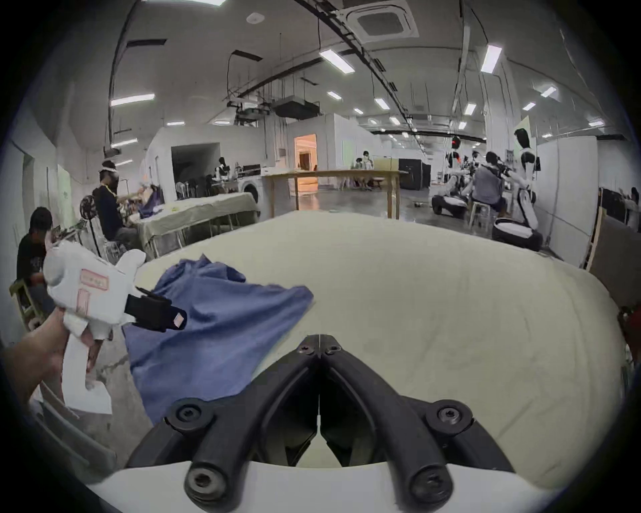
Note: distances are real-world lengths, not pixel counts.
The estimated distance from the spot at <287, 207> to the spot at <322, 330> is 279.0 cm.
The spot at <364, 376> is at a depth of 7.2 cm.
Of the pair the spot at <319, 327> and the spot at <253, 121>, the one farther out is the spot at <253, 121>.
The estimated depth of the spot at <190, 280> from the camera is 33.6 cm.
